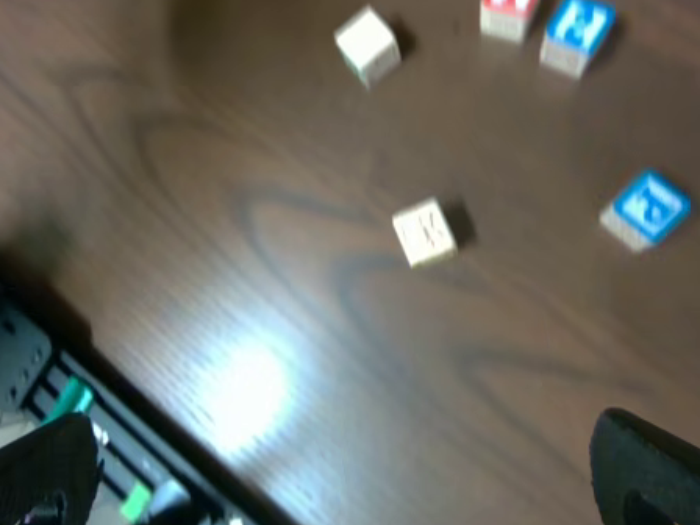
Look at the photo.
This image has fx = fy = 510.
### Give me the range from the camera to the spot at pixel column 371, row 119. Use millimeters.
It's about 356 mm away.

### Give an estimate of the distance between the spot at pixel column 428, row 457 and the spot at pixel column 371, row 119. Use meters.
Somewhere around 0.229 m.

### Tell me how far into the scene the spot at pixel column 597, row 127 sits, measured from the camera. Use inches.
It's about 12.6 in away.

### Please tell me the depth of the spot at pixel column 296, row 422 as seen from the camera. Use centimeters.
Close to 34.4 cm.

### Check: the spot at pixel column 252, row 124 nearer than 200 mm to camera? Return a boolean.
false

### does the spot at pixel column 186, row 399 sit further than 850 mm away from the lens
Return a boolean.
false

